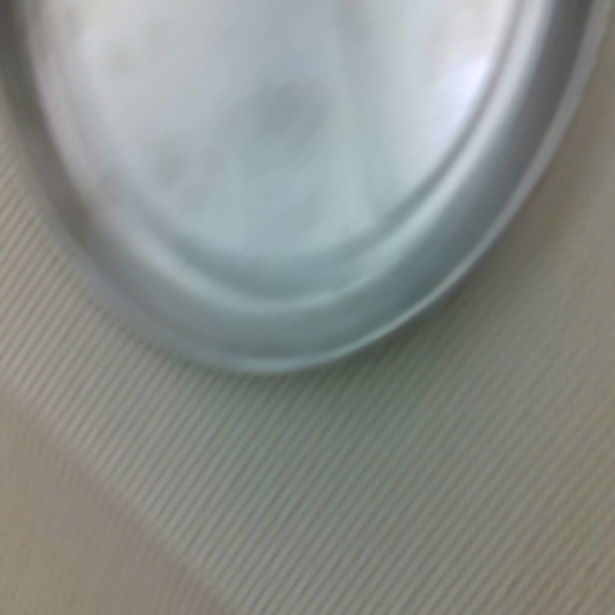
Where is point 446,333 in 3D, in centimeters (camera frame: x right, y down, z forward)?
(3.4, 0.4, 18.0)

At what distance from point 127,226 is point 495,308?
0.332 ft

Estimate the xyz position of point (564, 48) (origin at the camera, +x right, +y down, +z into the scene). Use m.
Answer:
(0.063, -0.044, 0.174)

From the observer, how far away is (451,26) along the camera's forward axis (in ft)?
0.59

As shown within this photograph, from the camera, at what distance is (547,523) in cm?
17.7

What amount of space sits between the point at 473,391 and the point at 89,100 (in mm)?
118

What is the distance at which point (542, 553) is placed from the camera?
177mm

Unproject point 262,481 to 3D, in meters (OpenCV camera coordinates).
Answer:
(-0.015, 0.032, 0.185)

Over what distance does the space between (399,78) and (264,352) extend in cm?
6.1

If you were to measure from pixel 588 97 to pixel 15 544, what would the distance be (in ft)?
0.58

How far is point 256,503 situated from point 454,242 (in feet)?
0.23

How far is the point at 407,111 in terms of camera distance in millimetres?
180

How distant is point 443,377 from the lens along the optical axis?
0.18 meters

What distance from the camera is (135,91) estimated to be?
188 millimetres

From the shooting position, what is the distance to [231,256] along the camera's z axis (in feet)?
0.61

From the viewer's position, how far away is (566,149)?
6.92 inches

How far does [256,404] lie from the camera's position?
0.609ft
